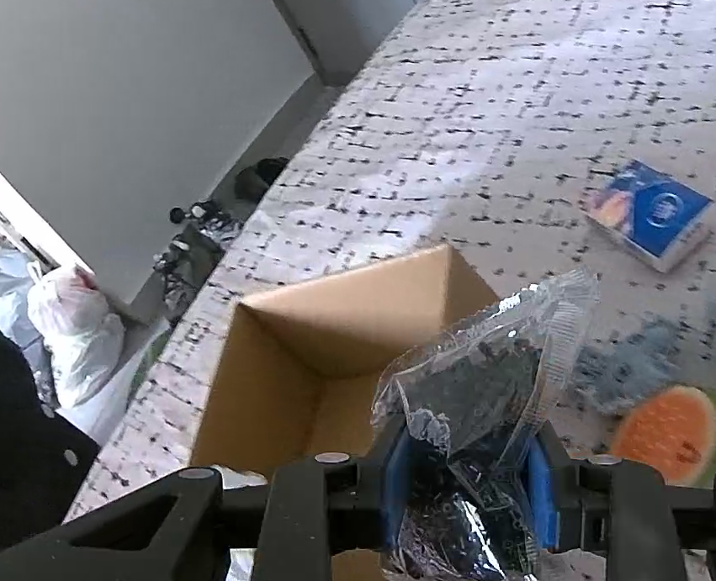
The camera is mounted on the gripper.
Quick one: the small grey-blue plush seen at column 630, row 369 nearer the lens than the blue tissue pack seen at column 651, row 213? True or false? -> true
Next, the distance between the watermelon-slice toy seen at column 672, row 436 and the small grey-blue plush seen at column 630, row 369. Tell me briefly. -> Straight line: 1.8 in.
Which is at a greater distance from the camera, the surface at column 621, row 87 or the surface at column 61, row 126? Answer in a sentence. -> The surface at column 61, row 126 is further away.
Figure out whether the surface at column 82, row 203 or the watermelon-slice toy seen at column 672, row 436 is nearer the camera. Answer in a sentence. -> It's the watermelon-slice toy seen at column 672, row 436.
